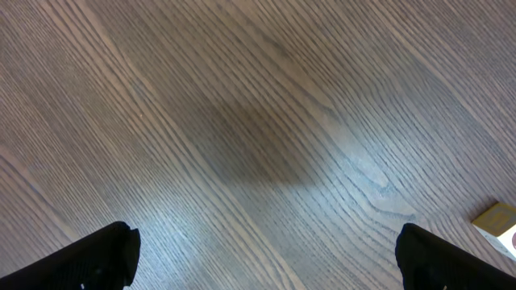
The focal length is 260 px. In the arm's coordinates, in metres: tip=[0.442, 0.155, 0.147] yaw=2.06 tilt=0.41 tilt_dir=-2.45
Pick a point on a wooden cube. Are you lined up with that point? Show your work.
Wooden cube: at (495, 222)
Where the gripper would land: (271, 171)
Gap right in the image: about 0.183 m
Gap up in the image: about -0.034 m
Image right, in the arm's axes = (cos(yaw), sin(yaw)) = (cos(2.06), sin(2.06)) = (-0.470, 0.883)
Image up, in the arm's axes = (-sin(yaw), cos(yaw)) = (-0.883, -0.470)
Move = gap right * image right + gap up * image up = 0.183 * (-0.470, 0.883) + (-0.034) * (-0.883, -0.470) = (-0.056, 0.178) m
Goal = tip + move = (0.442, 0.155) + (-0.056, 0.178) = (0.386, 0.333) m
Length of the move = sqrt((-0.056)^2 + 0.178^2) = 0.187 m
Lined up (within 0.02 m)? 0.187 >= 0.02, so no
